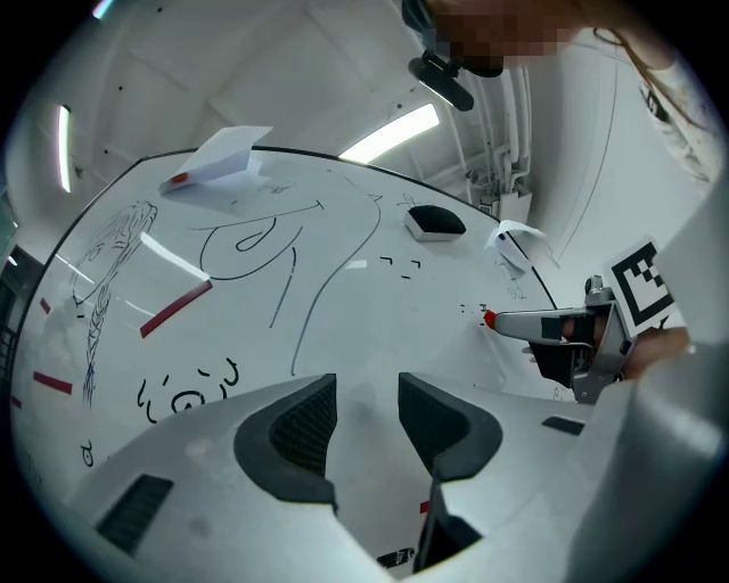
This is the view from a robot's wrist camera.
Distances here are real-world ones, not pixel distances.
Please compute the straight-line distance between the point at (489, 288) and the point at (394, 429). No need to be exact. 27 centimeters
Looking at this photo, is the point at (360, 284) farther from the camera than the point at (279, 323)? Yes
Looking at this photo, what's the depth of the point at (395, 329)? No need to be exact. 16 centimeters
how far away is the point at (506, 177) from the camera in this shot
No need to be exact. 153 centimeters
